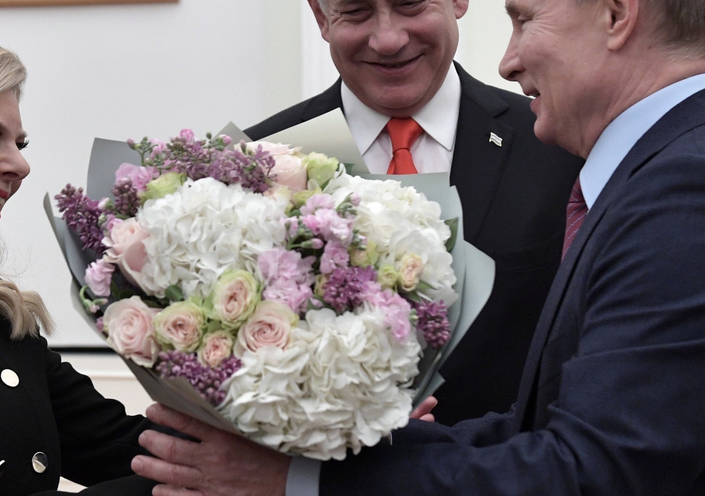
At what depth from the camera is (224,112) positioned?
5.95m

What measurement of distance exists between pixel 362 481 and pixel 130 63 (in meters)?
4.77

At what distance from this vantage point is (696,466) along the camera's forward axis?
4.93ft

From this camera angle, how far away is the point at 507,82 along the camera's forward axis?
565cm

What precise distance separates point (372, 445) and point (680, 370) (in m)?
0.44

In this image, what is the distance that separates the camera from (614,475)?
148cm

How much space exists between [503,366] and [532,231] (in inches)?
13.0

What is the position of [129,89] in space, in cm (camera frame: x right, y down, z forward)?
(-129, -92, 600)

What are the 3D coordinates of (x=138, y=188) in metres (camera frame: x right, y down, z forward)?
(-0.34, -0.09, 1.64)

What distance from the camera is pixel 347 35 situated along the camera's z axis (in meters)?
2.60

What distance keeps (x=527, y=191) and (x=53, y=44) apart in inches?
164

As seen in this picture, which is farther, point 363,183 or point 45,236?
point 45,236

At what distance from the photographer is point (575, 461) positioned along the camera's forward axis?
1495 mm

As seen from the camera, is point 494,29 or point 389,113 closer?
point 389,113

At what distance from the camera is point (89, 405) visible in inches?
92.8

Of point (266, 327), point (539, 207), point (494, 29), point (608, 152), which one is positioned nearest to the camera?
point (266, 327)

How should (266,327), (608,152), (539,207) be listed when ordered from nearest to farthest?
1. (266,327)
2. (608,152)
3. (539,207)

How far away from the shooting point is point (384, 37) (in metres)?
2.53

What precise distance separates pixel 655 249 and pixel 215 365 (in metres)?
0.64

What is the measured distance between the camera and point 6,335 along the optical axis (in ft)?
7.19

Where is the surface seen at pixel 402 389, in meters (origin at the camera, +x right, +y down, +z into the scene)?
(0.07, 0.21, 1.61)

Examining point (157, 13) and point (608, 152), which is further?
point (157, 13)

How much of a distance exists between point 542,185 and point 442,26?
46 cm
